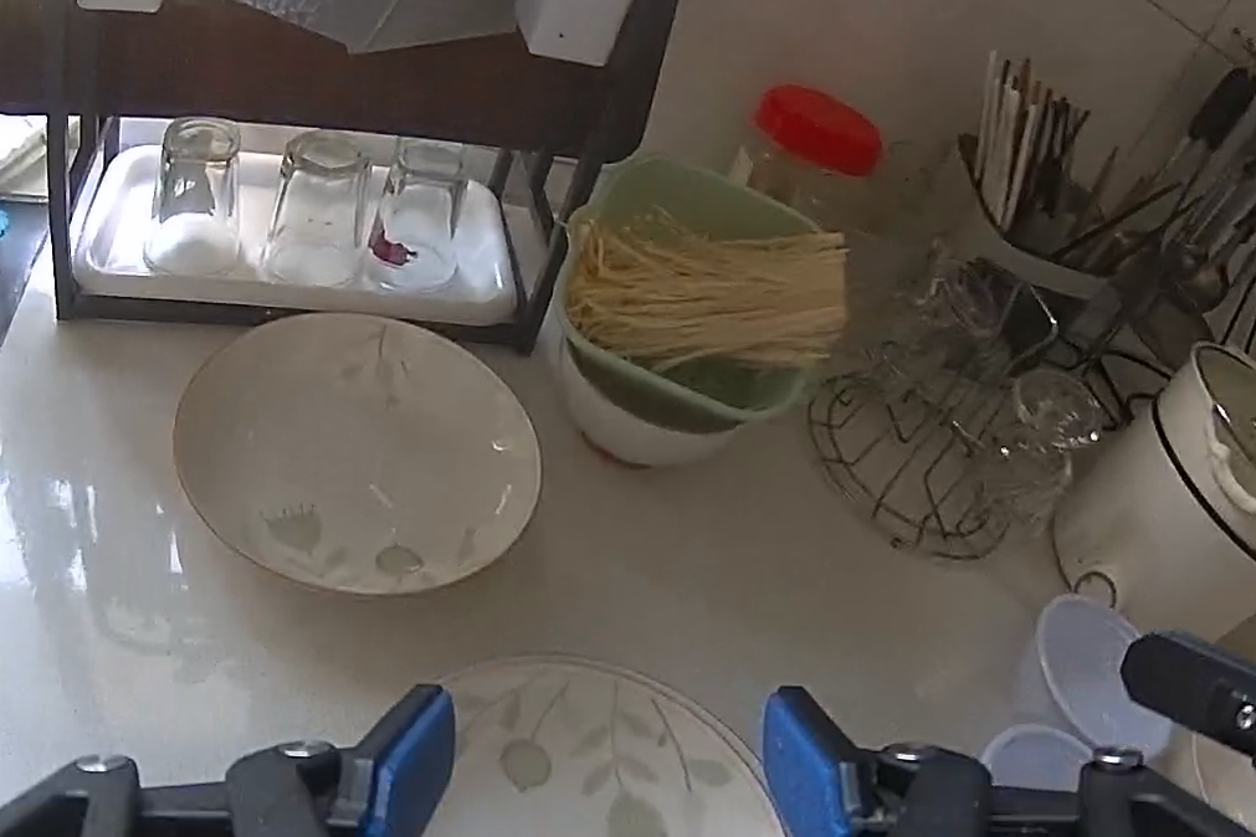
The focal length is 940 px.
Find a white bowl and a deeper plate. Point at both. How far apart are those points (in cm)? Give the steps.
White bowl: pixel (637, 442), depth ≈ 50.6 cm
Deeper plate: pixel (354, 453), depth ≈ 48.7 cm
Offset across the image ≈ 15.2 cm
Depth offset = 50.6 - 48.7 = 1.9 cm
Straight-line distance = √(offset across the image² + depth offset²) = √(15.2² + 1.9²) = 15.3 cm
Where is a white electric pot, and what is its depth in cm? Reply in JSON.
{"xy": [1204, 514], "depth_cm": 52.3}
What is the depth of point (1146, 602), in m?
0.576
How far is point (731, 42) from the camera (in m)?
0.603
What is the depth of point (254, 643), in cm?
40.0
